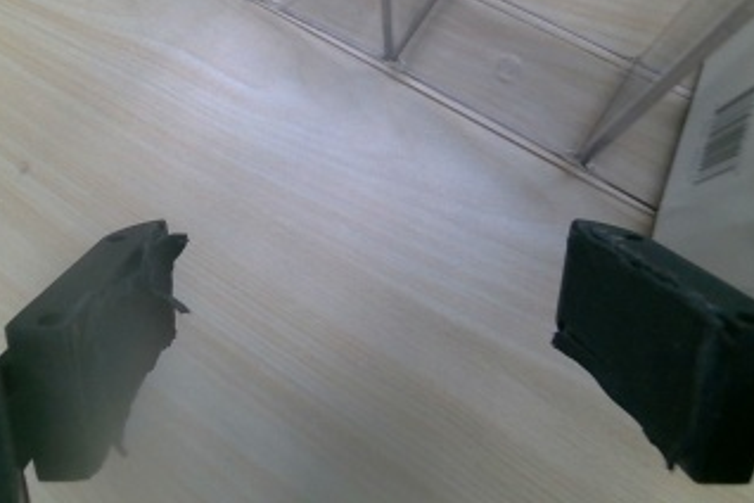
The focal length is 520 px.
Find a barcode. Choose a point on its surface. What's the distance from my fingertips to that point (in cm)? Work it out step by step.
Where the fingertips would meet: at (360, 247), depth ~ 11.2 cm
Barcode: at (729, 124), depth ~ 14.8 cm
Forward = object depth - fingertip depth = 14.8 - 11.2 = 3.6 cm
Right of the fingertips ~ 11.0 cm
Down from the fingertips ~ -3.3 cm
Total distance = sqrt(forward**2 + right**2 + down**2) = sqrt(3.6**2 + 11.0**2 + (-3.3)**2) = 12.0 cm
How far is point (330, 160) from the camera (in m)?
0.205
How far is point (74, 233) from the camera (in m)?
0.220
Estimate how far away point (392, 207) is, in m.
0.196
